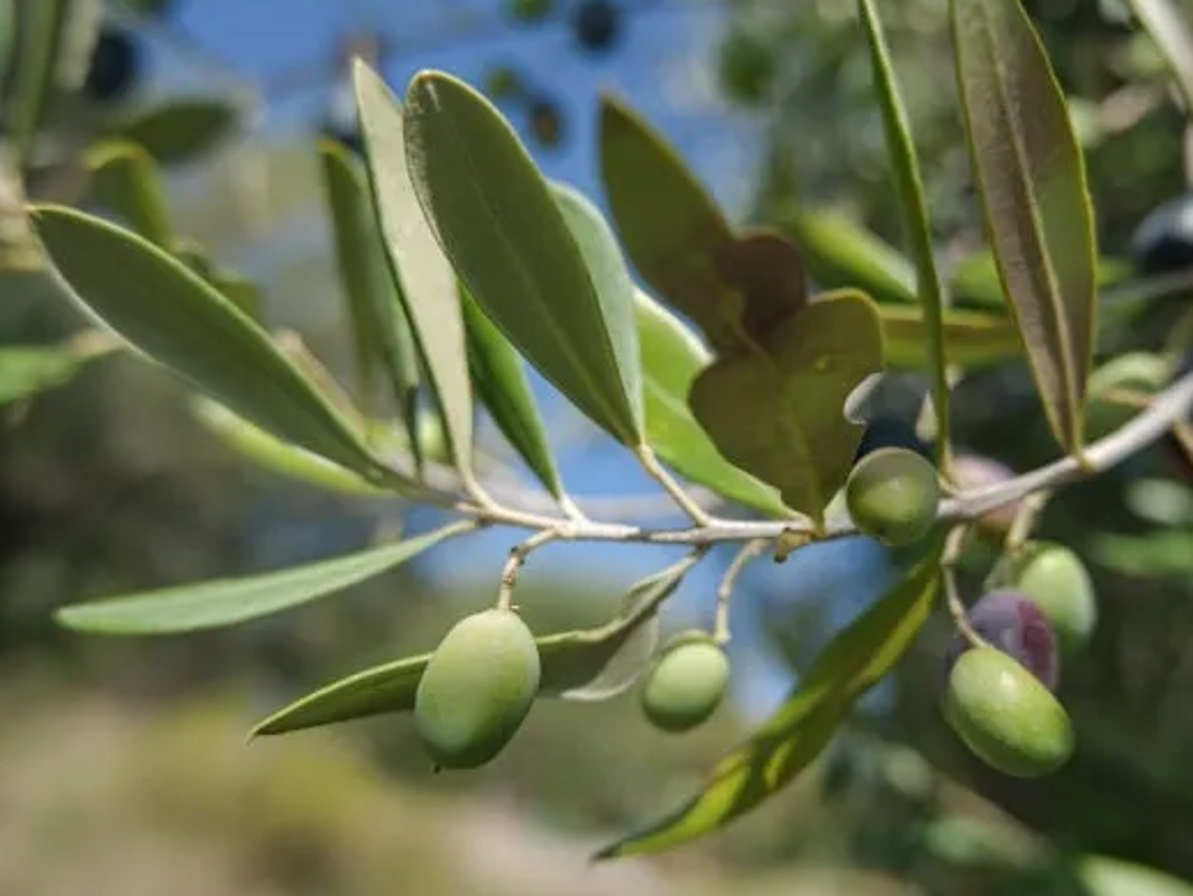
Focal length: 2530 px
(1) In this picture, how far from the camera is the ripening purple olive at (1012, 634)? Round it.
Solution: 0.31 m from the camera.
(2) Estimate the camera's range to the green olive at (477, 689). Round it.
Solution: About 0.28 m.
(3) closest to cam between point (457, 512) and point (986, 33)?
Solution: That's point (986, 33).
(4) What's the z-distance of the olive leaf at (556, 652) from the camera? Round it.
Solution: Approximately 0.32 m.
